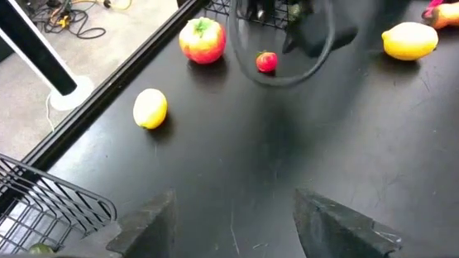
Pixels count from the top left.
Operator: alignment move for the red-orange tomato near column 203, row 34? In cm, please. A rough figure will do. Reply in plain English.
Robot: Approximately 3cm to the left and 9cm up.
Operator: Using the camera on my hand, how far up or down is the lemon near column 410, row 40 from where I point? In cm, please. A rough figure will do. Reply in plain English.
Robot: I'd say 8cm up.
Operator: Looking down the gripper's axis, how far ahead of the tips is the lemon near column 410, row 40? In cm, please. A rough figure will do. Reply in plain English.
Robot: Approx. 33cm.
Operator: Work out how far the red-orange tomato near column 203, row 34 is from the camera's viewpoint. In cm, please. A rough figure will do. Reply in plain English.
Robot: 44cm, roughly.
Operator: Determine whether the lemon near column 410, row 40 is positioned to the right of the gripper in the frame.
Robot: yes
